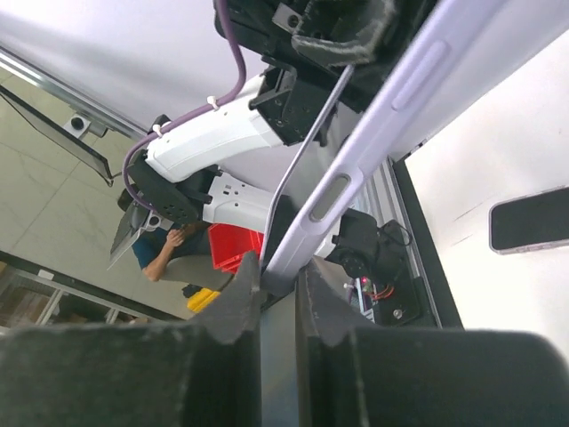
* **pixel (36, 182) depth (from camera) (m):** 2.55
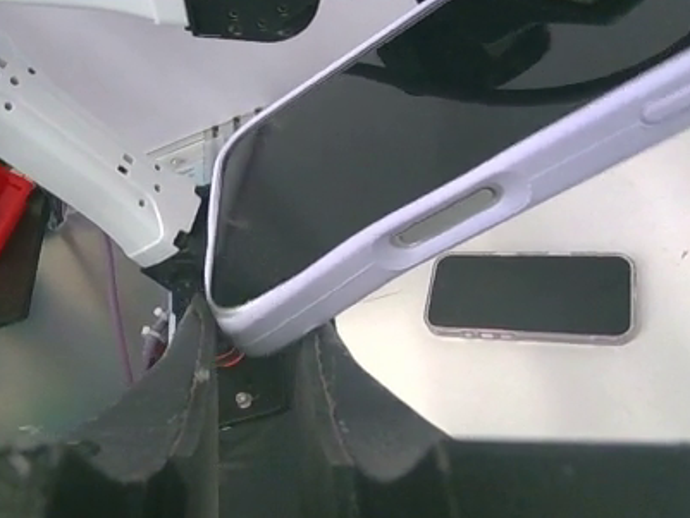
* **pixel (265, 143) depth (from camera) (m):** 0.15
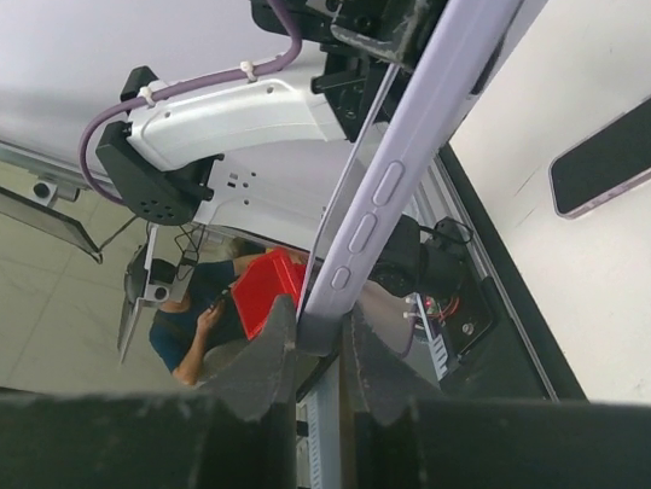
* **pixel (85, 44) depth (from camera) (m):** 0.70
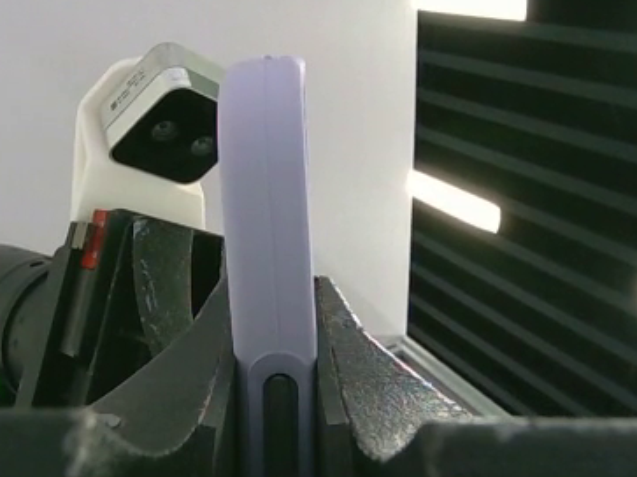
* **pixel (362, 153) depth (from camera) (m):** 0.86
